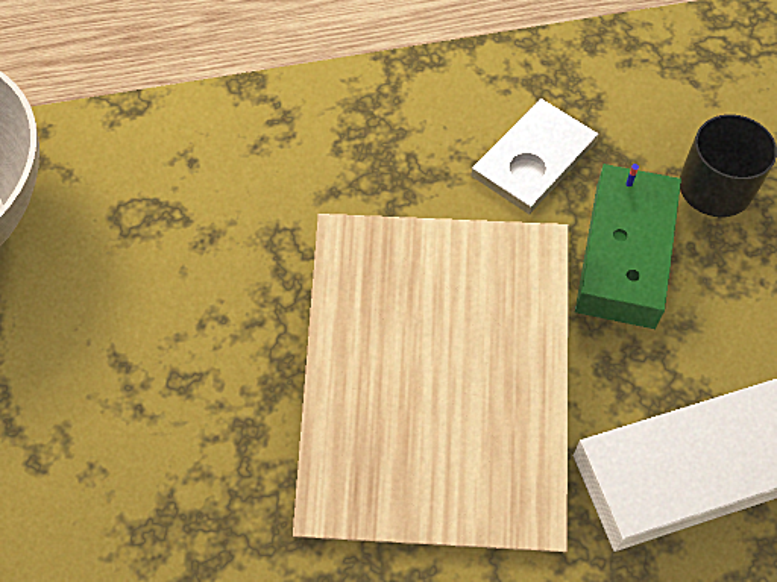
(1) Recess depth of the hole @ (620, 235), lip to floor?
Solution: 0.4 centimetres
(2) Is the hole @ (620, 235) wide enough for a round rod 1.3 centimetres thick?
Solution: No
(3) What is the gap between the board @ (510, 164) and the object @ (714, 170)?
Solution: 5.9 centimetres
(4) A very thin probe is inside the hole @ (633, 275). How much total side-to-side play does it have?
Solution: 0.8 centimetres
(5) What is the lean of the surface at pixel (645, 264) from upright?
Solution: 89°
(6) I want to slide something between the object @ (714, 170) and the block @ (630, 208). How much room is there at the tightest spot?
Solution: 0.7 centimetres
